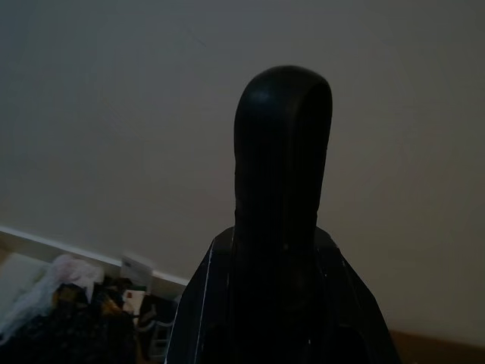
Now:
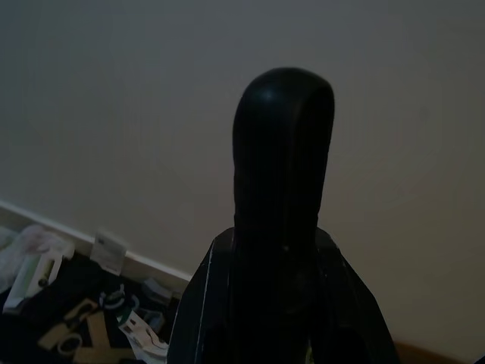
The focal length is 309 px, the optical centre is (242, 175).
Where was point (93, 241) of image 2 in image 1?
[120, 264]
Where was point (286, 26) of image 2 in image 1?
[277, 29]
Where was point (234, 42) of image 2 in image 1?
[227, 53]
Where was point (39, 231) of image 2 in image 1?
[68, 260]
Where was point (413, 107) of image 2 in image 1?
[425, 93]
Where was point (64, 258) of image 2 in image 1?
[95, 283]
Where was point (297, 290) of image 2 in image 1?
on the gripper
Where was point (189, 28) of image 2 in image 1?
[180, 46]
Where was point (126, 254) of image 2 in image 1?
[153, 274]
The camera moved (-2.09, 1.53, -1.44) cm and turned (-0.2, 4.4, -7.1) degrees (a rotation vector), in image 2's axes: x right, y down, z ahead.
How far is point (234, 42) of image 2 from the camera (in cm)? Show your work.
Same point in image 1: (227, 53)
Lens distortion: small
Without the rotation = (227, 53) rotated by (0.2, -4.4, 7.1) degrees = (219, 49)
Parallax in x = 219 - 234 = -15 px
Pixels from centre = 219 - 242 = -23 px
Depth = (focal length × move right - pixels from centre × move ahead) / parallax = (309 × (-2.09) - (-23) × (-1.44)) / (-15) = (-645.81 - 33.12) / (-15) = -678.93 / (-15) = 45.3 cm
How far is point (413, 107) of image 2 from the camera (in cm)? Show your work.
Same point in image 1: (425, 93)
Lens distortion: small
Without the rotation = (425, 93) rotated by (0.2, -4.4, 7.1) degrees = (403, 116)
Parallax in x = 403 - 413 = -10 px
Pixels from centre = 403 - 242 = 161 px
Depth = (focal length × move right - pixels from centre × move ahead) / parallax = (309 × (-2.09) - 161 × (-1.44)) / (-10) = (-645.81 - (-231.84)) / (-10) = -413.97 / (-10) = 41.4 cm
